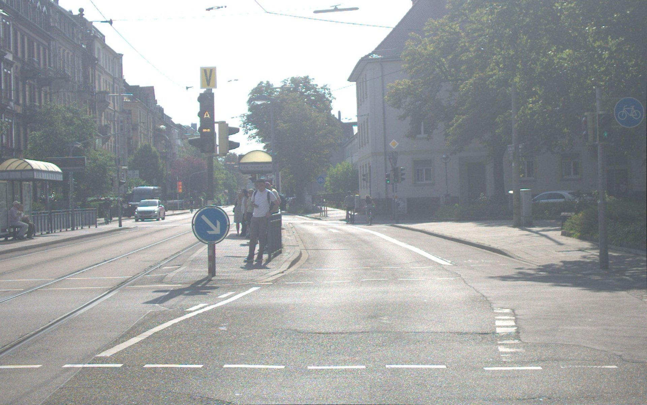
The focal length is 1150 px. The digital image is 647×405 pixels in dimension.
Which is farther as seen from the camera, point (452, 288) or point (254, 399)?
point (452, 288)

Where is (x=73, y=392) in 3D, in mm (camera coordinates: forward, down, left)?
(8856, 1475, 1902)

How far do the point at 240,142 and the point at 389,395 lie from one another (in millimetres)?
12544

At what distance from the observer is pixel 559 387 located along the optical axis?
8.88 m

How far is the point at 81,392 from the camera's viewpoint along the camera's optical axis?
8792 mm

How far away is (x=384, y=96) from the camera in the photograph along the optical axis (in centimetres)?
7616

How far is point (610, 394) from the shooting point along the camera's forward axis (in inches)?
338

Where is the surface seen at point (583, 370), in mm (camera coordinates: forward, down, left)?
(9913, 1464, -2251)

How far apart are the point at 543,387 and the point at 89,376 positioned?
3732mm

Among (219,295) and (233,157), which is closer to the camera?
(219,295)

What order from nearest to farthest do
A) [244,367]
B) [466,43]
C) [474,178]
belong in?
[244,367], [466,43], [474,178]

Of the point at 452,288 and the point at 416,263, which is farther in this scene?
the point at 416,263

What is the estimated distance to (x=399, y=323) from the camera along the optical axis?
13289mm

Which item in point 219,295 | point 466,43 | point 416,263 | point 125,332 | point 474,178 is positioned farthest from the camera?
point 474,178

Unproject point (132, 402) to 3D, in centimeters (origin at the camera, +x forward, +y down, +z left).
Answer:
(829, 145, 136)

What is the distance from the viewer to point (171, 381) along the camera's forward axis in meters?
9.31

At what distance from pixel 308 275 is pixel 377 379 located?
12.2 metres

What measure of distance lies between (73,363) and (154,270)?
13.2m

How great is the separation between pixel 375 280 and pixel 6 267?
391 inches

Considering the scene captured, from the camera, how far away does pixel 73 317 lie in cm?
1457

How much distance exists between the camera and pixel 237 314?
14615mm

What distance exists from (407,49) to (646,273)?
185 feet

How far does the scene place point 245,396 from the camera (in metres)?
8.58
